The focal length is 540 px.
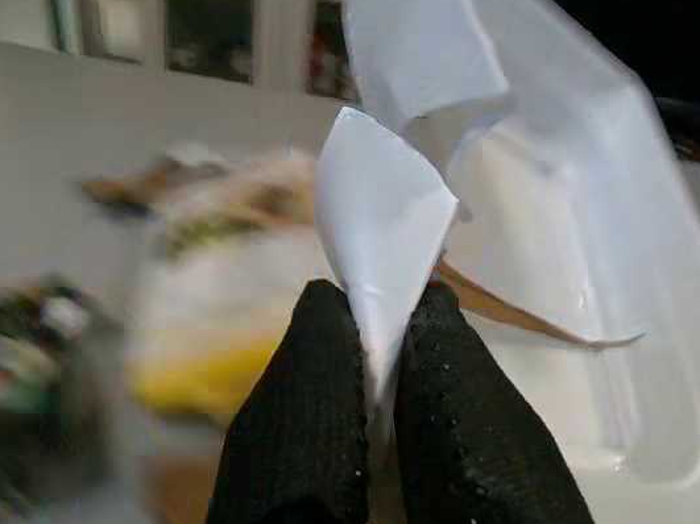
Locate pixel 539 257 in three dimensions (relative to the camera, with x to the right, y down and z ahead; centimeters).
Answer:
(6.3, -0.2, 18.1)

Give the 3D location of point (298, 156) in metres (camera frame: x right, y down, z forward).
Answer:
(-0.033, -0.068, 0.344)

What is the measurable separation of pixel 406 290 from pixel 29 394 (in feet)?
0.63

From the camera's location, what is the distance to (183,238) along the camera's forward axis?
0.961 feet

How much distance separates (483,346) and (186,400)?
0.17 metres

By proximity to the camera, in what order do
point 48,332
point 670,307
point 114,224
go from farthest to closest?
point 114,224 → point 48,332 → point 670,307

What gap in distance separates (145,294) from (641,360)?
213 millimetres

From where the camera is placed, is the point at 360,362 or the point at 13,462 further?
the point at 13,462

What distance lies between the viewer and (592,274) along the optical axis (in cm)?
18.8

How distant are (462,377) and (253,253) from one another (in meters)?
0.21

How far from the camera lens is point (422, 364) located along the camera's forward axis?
0.226ft

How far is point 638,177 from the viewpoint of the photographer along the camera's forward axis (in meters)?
0.19

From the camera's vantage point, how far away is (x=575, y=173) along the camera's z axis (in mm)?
203

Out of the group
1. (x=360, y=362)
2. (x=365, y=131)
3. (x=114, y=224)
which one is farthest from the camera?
(x=114, y=224)

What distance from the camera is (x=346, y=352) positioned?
0.226 feet

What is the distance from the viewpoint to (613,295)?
0.18 meters

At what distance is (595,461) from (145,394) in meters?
0.17

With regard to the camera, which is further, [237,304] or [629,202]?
[237,304]

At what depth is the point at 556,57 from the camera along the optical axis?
183 mm

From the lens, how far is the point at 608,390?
164 mm

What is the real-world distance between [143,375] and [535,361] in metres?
0.15

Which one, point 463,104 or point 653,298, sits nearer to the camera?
point 463,104

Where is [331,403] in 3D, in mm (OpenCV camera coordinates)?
(-2, 16, 62)
